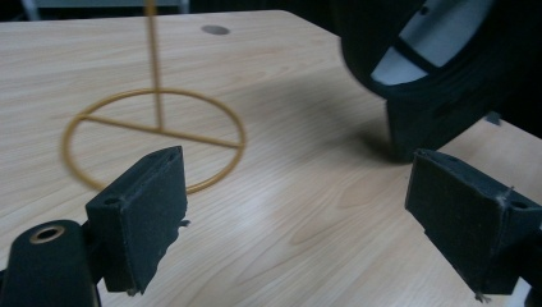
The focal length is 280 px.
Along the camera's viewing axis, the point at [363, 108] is 38.0 cm out.
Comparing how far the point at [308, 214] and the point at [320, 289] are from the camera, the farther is the point at [308, 214].
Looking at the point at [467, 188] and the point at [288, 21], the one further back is the point at [288, 21].
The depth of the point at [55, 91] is 28.8 cm.
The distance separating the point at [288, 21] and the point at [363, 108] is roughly 34.5 cm.
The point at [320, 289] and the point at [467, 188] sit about 13.7 cm from each other.
